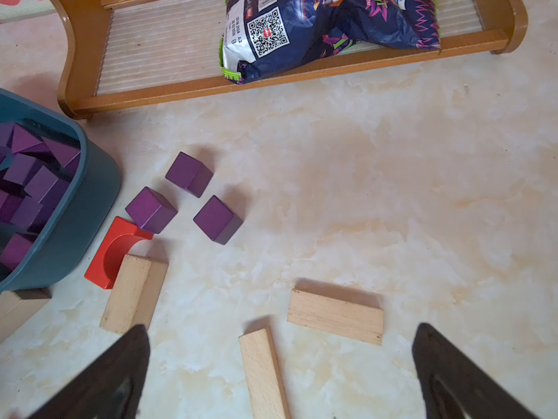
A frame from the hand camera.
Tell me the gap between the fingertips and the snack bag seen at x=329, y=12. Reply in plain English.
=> The distance from the fingertips to the snack bag is 0.250 metres.
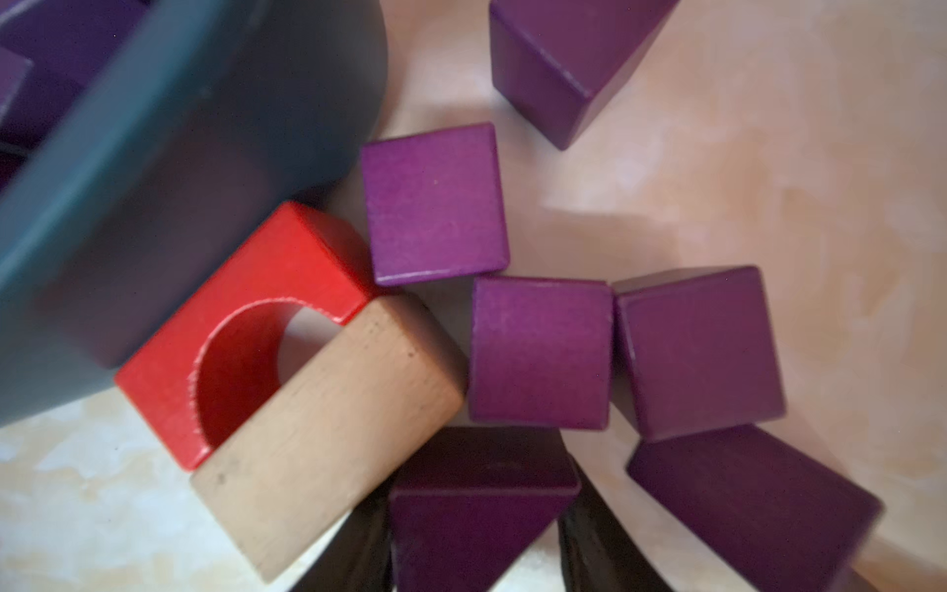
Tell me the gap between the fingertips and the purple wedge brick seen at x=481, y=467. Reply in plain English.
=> The distance from the fingertips to the purple wedge brick is 0.018 metres.
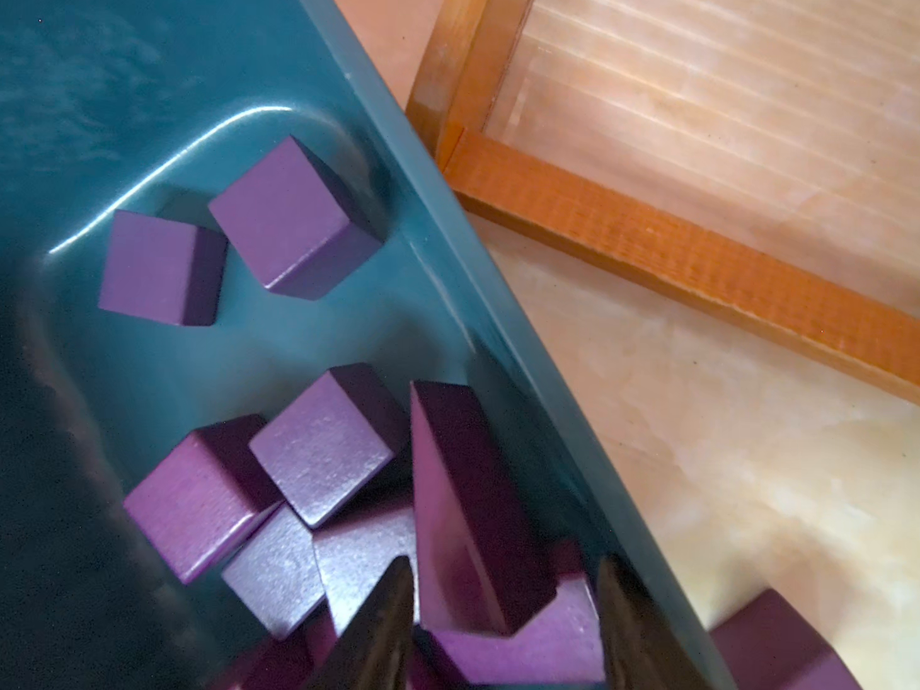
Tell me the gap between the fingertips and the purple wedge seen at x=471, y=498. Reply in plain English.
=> The distance from the fingertips to the purple wedge seen at x=471, y=498 is 0.018 metres.
